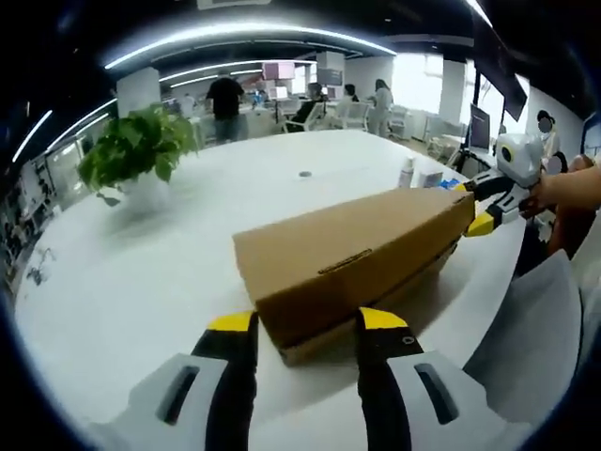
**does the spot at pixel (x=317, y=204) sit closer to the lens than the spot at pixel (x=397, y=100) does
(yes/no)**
Yes.

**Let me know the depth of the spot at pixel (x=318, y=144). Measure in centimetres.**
87.9 cm.

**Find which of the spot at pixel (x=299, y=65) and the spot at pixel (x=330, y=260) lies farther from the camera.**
The spot at pixel (x=299, y=65).

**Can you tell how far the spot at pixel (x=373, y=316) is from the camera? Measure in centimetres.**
9.7 cm.

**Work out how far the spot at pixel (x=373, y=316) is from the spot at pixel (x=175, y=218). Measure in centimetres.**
48.9 cm.

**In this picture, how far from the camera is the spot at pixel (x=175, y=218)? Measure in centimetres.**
41.4 cm.

